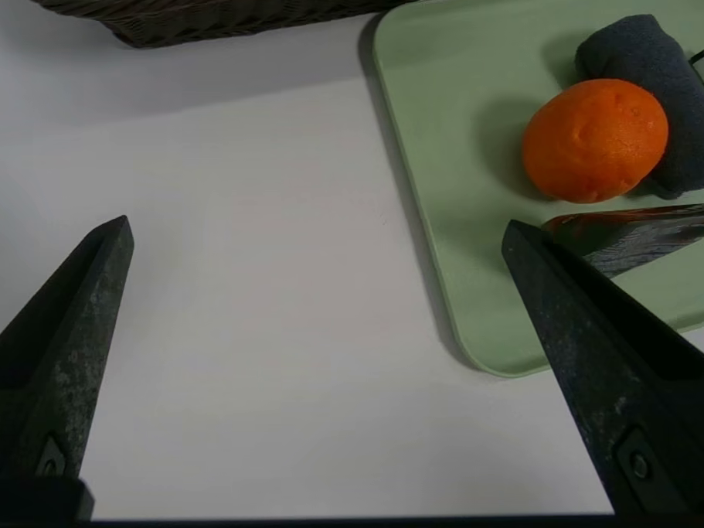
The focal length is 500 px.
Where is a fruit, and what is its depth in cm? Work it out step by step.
Pixel: (595, 138)
Opposite edges: (560, 94), (630, 189)
Size in pixels = sqrt((630 - 560)^2 + (189 - 94)^2) = 118 px
Actual size ≈ 7.0 cm
Distance from the camera = focal length * actual size / size in pixels = 500 * 7.0 / 118 = 29.7 cm
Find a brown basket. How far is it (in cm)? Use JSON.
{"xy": [159, 7], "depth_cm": 25.4}
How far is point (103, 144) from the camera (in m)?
0.337
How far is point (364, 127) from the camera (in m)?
0.350
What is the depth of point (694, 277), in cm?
34.1
